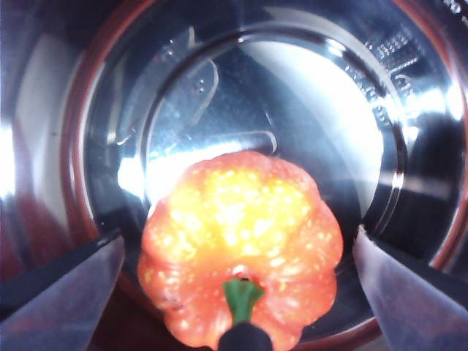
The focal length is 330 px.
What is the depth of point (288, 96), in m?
0.147
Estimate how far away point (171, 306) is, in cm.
10.5
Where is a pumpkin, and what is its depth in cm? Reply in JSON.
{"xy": [241, 251], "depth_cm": 10.0}
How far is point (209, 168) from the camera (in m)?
0.110
